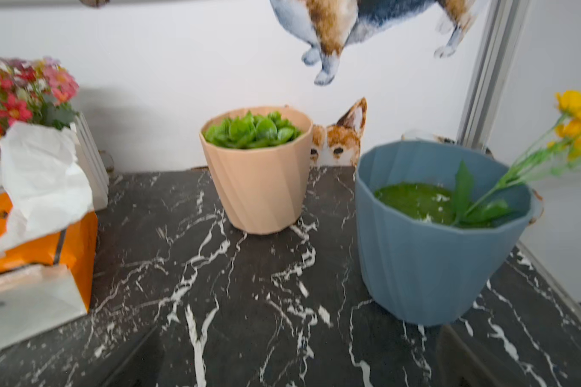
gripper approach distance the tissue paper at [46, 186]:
17.9cm
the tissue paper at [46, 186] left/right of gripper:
left
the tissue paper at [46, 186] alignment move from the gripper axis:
left: 24.9cm, then down: 4.5cm
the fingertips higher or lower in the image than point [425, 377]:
higher
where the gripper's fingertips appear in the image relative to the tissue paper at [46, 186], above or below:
below
